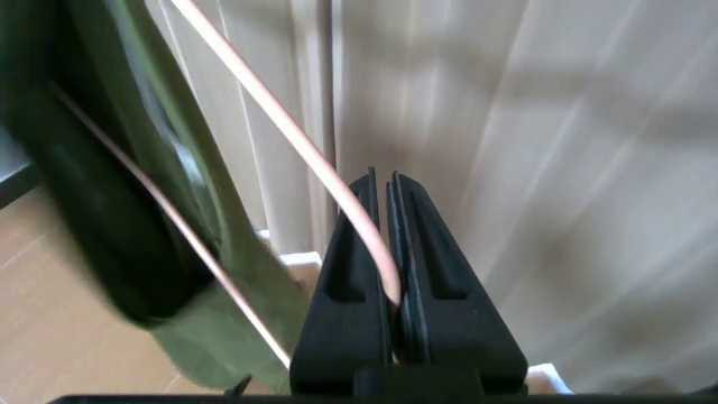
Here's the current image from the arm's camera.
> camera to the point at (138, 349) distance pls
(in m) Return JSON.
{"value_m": 1.106}
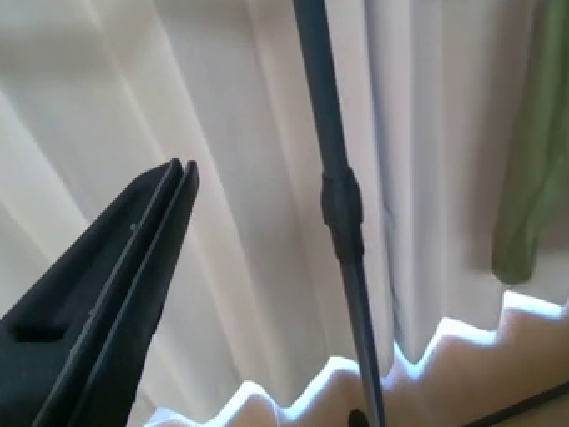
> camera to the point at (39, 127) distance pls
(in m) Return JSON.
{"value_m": 0.590}
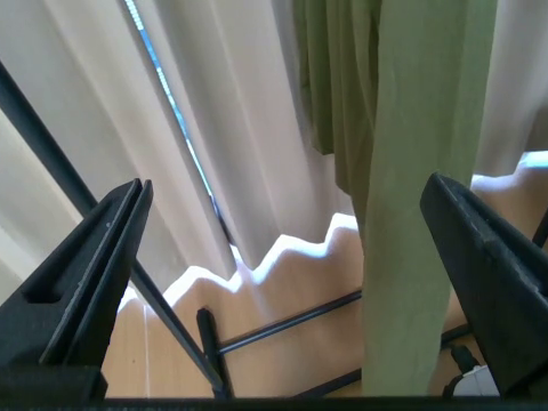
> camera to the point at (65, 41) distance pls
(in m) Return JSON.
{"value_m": 0.495}
